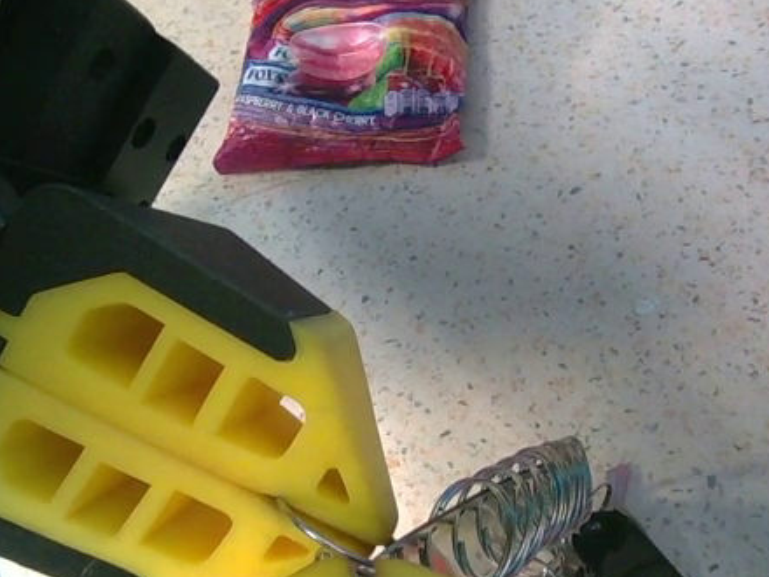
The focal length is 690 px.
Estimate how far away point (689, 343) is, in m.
0.263
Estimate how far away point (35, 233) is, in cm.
8.8
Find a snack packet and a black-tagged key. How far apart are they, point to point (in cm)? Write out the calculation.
Snack packet: at (355, 55), depth ≈ 33.7 cm
Black-tagged key: at (612, 544), depth ≈ 23.0 cm
Gap across the image ≈ 22.8 cm
Depth gap = 33.7 - 23.0 = 10.7 cm
Straight-line distance = √(gap across the image² + depth gap²) = √(22.8² + 10.7²) = 25.2 cm
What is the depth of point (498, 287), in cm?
29.4
